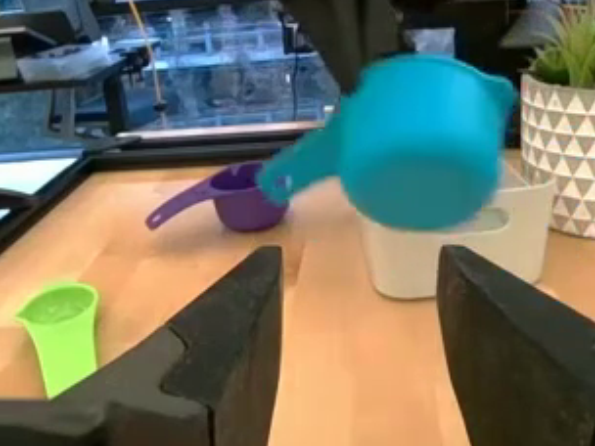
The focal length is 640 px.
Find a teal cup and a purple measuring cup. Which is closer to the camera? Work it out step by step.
Teal cup: pixel (408, 143), depth ≈ 28.6 cm
Purple measuring cup: pixel (247, 212), depth ≈ 58.2 cm
Comparison: 28.6 < 58.2
Answer: teal cup
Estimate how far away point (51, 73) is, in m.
2.106
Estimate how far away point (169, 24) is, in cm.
336.9
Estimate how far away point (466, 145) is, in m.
0.286
